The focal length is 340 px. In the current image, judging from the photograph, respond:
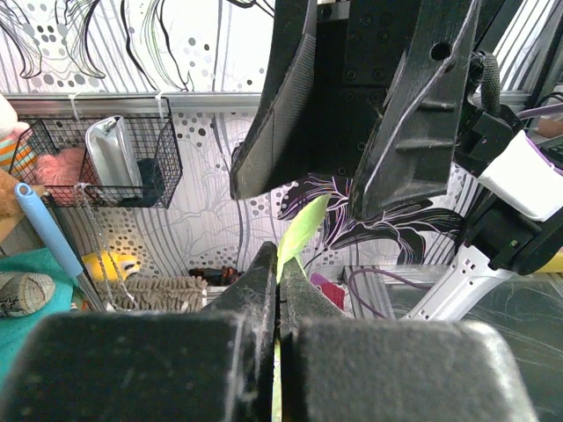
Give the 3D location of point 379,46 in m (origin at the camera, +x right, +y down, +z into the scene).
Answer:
(0.047, -0.082, 0.162)

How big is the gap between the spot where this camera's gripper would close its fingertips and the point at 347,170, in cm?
7.3

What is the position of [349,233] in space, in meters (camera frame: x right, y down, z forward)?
(0.169, 0.042, 0.847)

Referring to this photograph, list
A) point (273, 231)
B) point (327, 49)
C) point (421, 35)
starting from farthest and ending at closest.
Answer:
point (273, 231), point (327, 49), point (421, 35)

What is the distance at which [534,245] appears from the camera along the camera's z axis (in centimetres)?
40.7

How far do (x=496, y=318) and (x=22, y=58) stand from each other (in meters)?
1.095

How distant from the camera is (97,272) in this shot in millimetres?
790

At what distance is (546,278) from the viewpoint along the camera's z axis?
87.3cm

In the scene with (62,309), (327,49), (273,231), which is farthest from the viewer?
(273,231)

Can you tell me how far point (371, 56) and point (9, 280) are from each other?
545mm

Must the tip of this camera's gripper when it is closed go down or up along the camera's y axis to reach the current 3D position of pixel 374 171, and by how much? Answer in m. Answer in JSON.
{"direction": "up", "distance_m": 0.032}

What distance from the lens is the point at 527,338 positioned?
0.733 m

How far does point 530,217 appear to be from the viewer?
39.9 cm

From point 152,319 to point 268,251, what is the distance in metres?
0.100

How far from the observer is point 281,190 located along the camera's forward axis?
76.9 cm

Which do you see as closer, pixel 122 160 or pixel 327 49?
pixel 327 49

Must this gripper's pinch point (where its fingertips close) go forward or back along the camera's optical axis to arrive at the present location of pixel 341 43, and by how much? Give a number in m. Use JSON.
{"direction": "forward", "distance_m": 0.021}

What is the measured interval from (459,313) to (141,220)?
698 millimetres

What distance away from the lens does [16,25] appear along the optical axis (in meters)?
0.561

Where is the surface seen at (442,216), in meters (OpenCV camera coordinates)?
(0.390, 0.000, 0.819)

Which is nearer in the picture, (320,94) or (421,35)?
(421,35)

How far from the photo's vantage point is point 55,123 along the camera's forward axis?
649 mm

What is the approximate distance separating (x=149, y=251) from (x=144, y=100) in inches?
16.49

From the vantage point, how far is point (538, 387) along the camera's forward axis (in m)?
0.647

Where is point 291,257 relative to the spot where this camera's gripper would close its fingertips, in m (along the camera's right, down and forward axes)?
(0.006, 0.000, -0.023)

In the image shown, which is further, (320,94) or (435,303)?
(435,303)

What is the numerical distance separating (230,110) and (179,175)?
169mm
